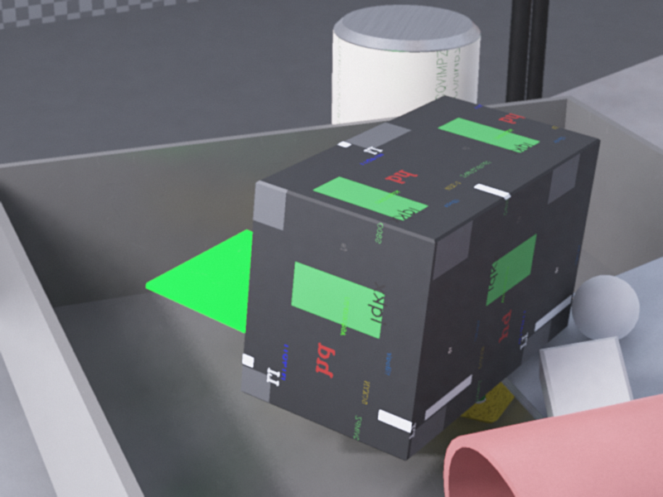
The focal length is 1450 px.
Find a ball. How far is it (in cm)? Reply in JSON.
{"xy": [605, 307], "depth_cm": 53.1}
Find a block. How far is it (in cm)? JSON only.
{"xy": [583, 376], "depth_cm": 48.8}
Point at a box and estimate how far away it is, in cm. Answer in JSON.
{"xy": [413, 268], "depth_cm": 43.7}
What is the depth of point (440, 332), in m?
0.453
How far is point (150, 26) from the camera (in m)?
3.306
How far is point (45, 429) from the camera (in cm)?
54.2
